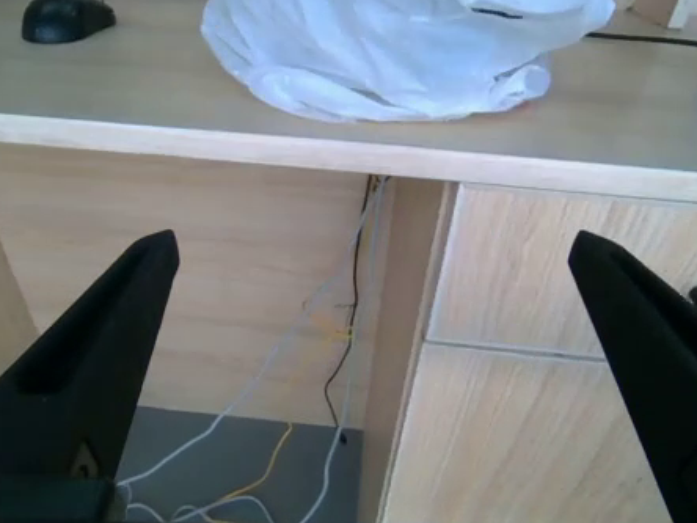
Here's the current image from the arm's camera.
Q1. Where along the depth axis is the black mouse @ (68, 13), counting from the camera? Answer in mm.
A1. 404

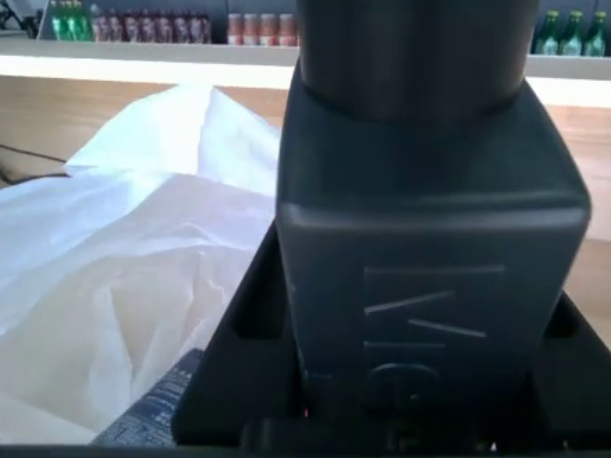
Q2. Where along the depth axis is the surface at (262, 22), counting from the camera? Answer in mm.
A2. 1763

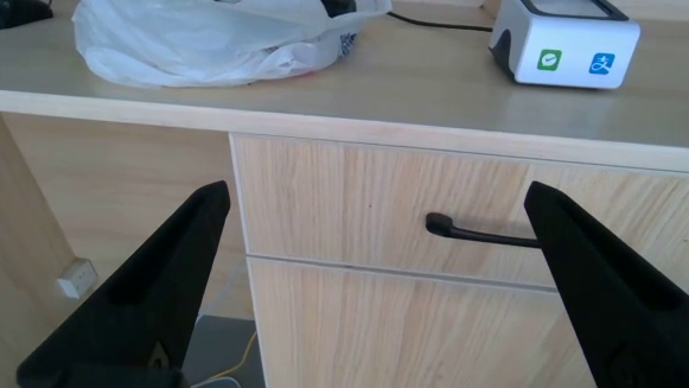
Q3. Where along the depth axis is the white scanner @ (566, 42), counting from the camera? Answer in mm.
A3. 324

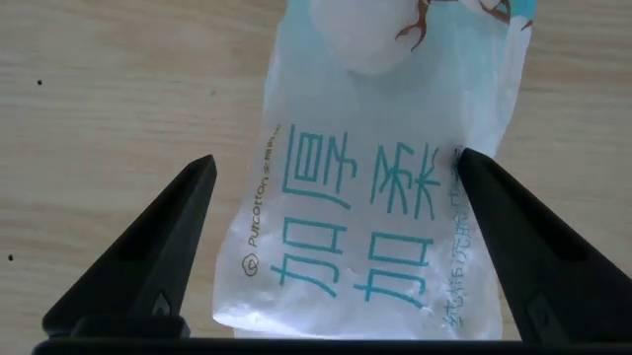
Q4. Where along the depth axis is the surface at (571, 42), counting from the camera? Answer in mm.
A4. 175

